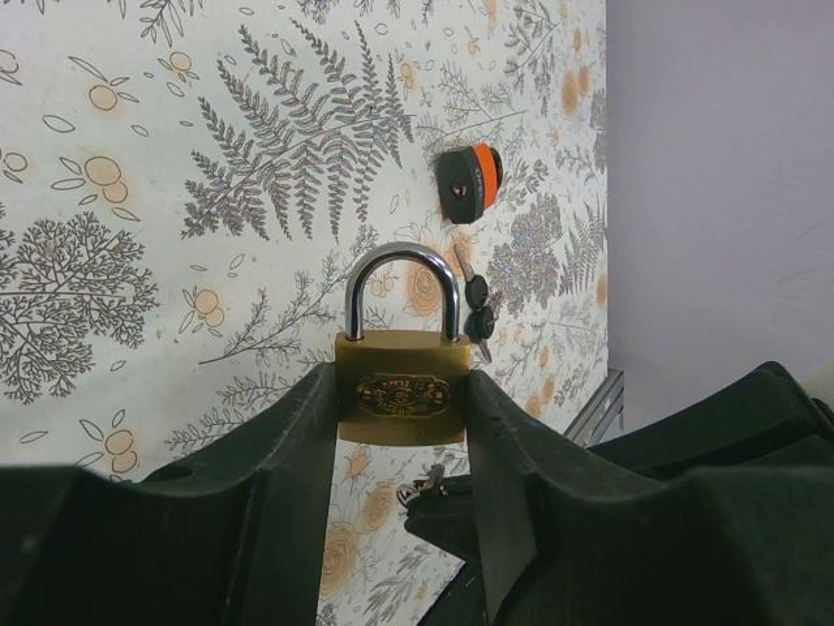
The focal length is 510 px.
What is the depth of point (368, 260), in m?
0.131
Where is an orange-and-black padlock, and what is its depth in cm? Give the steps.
Pixel: (469, 180)
Edge pixels: (464, 146), (476, 219)
Apparent span = √((476 - 464)² + (219 - 146)²) = 74 px
Actual span ≈ 4.5 cm
Distance from the camera = focal length · actual span / apparent span = 510 · 4.5 / 74 = 31.0 cm
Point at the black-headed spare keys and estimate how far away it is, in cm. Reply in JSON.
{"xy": [476, 312], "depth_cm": 37.2}
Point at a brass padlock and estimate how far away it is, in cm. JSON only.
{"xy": [402, 372], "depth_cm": 13.7}
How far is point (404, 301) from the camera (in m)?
0.310
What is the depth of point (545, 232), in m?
0.465
